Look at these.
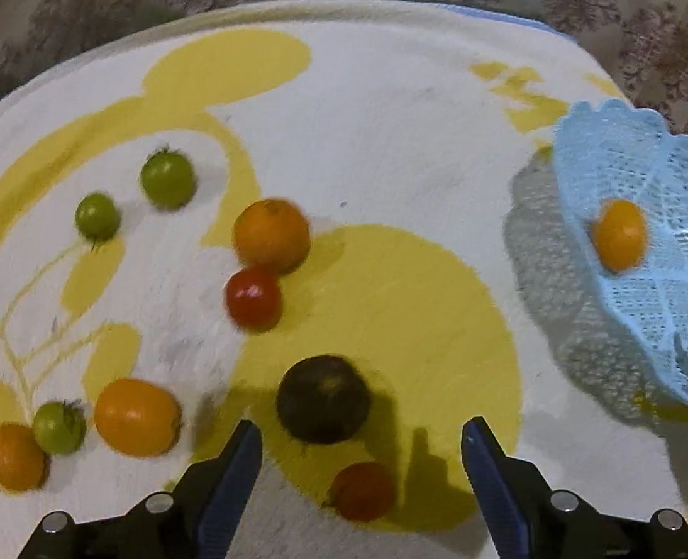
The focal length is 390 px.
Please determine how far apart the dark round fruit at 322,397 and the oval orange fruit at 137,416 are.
~3.3 inches.

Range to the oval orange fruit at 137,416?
~5.7 inches.

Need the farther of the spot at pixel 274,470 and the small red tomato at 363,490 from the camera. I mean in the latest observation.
The spot at pixel 274,470.

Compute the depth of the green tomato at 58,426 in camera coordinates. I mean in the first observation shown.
~5.7 inches.

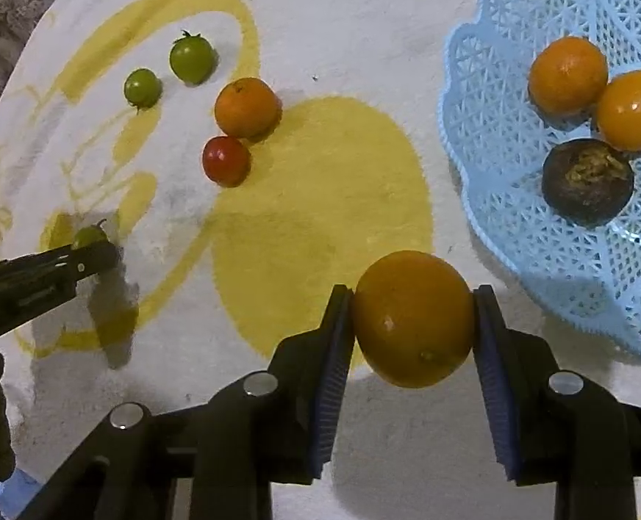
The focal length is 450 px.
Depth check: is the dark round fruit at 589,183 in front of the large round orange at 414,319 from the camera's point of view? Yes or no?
No.

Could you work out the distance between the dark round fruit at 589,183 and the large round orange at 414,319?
~4.2 inches.

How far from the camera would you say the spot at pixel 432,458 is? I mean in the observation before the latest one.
~6.2 inches.

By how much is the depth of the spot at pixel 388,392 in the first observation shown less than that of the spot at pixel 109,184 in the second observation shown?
6.1 inches.

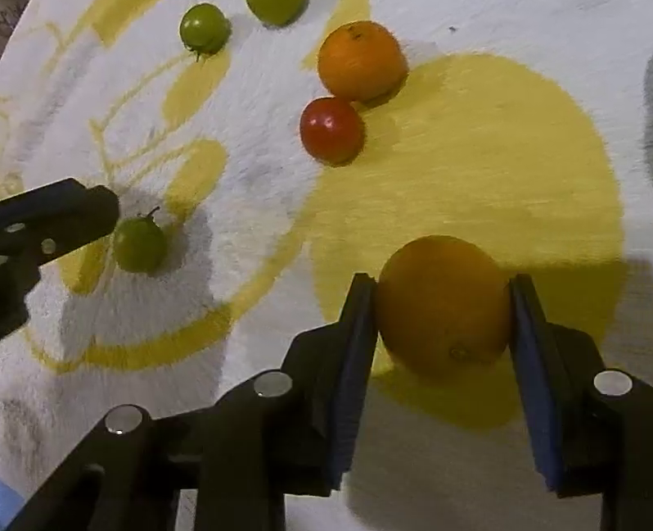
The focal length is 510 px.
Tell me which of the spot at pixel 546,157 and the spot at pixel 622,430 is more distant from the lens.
The spot at pixel 546,157.

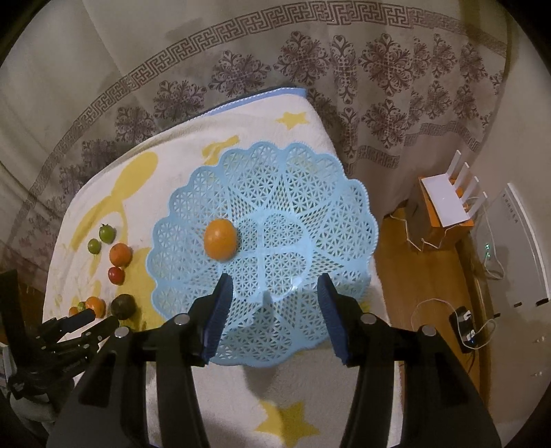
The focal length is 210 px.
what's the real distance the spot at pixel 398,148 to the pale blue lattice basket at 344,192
~16.7 inches.

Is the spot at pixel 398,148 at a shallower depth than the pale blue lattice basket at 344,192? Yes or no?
No.

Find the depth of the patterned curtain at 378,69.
~12.3 inches.

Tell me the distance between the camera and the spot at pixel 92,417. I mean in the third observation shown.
~10.9 inches.

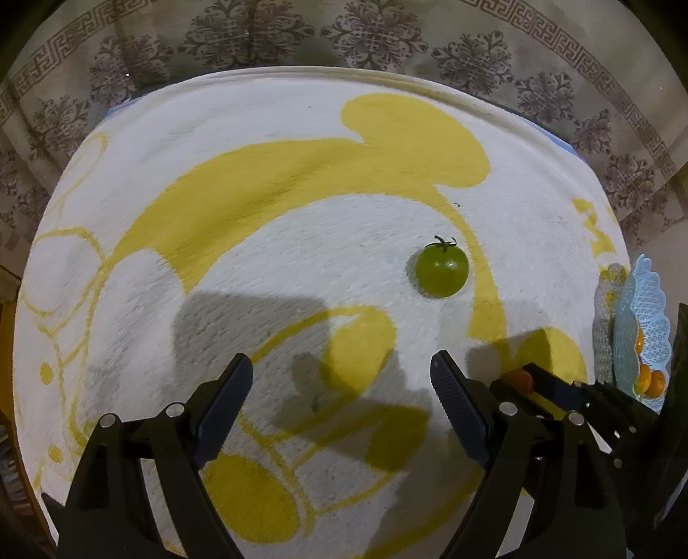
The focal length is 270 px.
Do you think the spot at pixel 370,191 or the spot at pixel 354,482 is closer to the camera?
The spot at pixel 354,482.

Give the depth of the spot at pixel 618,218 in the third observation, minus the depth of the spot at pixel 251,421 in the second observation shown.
3.4 inches.

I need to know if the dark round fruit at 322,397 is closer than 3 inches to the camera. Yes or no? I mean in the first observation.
No.

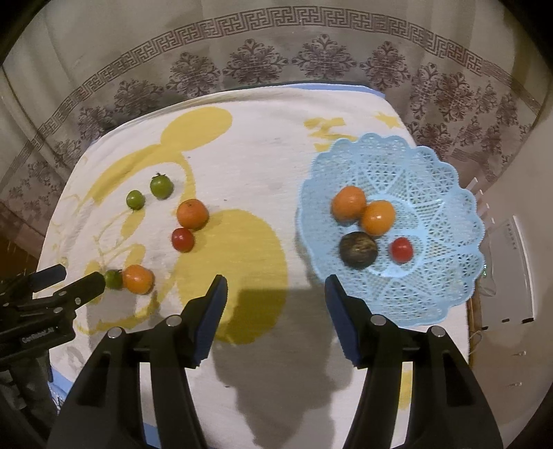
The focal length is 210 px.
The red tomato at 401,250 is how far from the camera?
~7.4 inches.

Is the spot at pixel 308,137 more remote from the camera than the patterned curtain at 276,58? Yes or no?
No.

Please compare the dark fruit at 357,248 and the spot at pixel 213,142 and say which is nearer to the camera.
The dark fruit at 357,248.

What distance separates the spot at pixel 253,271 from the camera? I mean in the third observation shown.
~9.4 inches.

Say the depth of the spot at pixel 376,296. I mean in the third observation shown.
~4.7 inches.

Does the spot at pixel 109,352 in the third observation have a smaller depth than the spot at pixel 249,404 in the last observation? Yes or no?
No.

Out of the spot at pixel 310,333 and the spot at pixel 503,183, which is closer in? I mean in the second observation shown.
The spot at pixel 310,333.

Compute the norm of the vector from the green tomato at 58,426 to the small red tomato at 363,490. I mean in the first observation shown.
~6.0 inches.

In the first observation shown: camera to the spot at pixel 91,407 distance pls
~6.6 inches.

